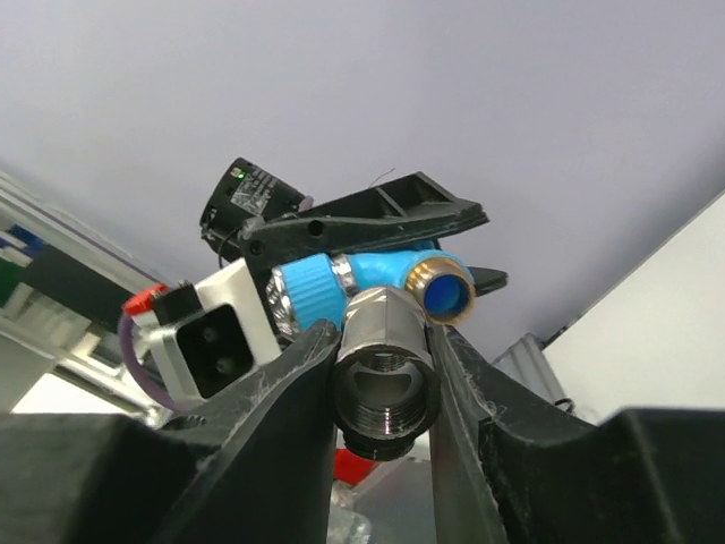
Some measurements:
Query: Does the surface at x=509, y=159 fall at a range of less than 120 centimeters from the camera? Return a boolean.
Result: true
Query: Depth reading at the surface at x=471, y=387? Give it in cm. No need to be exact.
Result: ~9 centimeters
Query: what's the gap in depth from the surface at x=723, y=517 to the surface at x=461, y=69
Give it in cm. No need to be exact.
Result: ~58 centimeters
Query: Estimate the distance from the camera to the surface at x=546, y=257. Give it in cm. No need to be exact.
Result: ~73 centimeters
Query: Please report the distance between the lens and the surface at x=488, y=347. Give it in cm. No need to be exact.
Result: ~81 centimeters
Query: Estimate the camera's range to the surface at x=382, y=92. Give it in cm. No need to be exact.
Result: ~62 centimeters
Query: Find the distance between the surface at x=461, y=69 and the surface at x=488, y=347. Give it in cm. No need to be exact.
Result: ~44 centimeters
